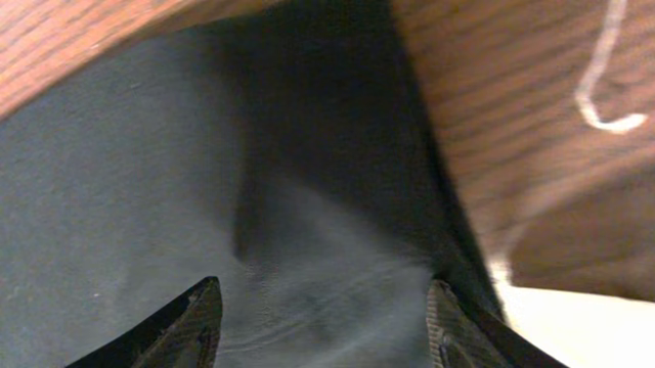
Prompt: what in-plane offset gets the end effector aligned with the black cloth seen at 306,204 in the wrist cam view
Response: Left by 0.5cm, then up by 2.5cm

Prompt: how much further forward from the jaw tips to the black cloth seen at 306,204
Response: About 1.3cm

